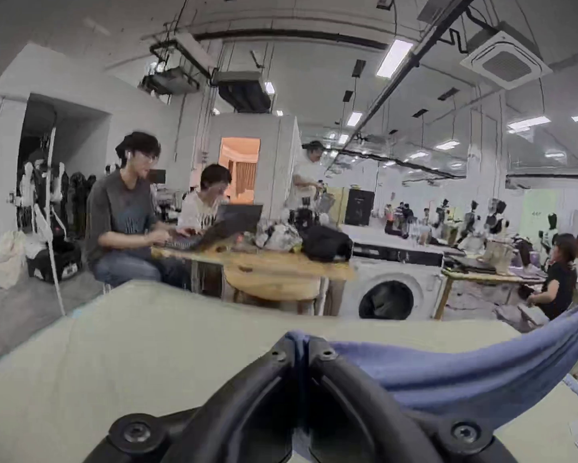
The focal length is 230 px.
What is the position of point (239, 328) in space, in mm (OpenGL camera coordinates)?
(-177, -342, -747)

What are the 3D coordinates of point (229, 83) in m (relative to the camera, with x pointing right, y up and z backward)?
(-1.313, 3.205, -4.183)

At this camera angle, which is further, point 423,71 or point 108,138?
point 423,71

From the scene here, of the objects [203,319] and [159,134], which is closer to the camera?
[203,319]

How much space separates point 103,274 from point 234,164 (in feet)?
17.869

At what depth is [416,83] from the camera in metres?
5.429

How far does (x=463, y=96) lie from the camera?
193.31 inches

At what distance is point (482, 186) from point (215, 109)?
764.3cm

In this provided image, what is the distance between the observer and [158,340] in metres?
0.579

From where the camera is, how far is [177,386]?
16.83 inches

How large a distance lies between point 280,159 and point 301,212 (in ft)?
12.717

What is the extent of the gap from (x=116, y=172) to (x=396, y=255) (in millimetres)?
1635

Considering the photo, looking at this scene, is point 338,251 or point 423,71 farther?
point 423,71

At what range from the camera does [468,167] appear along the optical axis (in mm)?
5082

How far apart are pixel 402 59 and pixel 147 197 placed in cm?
382.3

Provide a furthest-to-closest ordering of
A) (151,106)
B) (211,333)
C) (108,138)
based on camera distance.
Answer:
1. (151,106)
2. (108,138)
3. (211,333)

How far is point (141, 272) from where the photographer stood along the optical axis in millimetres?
1002

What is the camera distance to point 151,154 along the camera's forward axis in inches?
42.13

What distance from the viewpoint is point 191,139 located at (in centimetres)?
521.6

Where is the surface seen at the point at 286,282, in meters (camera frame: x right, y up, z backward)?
(-0.016, -0.349, -1.527)

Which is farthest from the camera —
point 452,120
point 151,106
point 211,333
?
point 452,120

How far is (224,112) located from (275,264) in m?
6.130

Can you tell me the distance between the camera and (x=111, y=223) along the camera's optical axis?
3.278 feet
